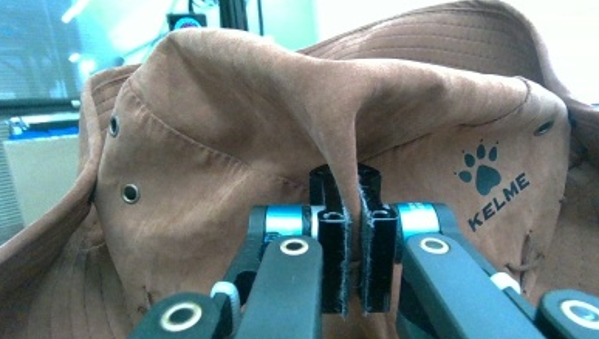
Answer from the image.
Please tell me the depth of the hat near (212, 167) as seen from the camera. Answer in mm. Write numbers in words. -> one hundred forty-eight millimetres
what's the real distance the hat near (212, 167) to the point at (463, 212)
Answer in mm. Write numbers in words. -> one hundred seventeen millimetres
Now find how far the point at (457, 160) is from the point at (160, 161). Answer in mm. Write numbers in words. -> one hundred thirty-four millimetres
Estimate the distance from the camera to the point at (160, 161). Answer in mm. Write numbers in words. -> one hundred forty-nine millimetres
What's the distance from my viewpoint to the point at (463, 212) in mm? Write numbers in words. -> one hundred fifty-five millimetres
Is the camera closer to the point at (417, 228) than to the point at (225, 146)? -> yes
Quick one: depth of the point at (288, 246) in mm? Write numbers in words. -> seventy-six millimetres
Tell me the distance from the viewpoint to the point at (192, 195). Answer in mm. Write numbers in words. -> one hundred fifty millimetres
